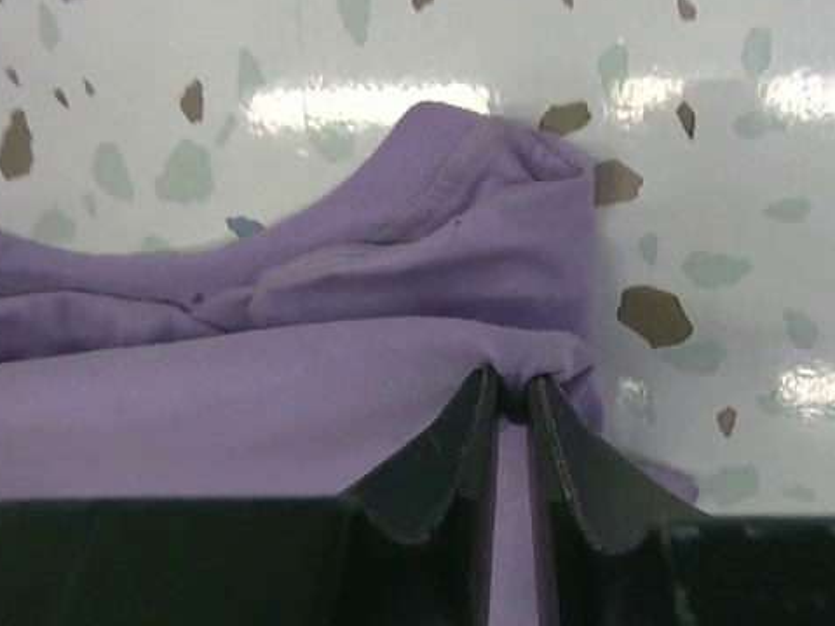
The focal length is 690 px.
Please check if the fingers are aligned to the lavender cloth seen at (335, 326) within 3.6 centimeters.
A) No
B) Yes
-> A) No
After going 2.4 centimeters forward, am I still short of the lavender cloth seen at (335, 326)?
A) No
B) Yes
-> B) Yes
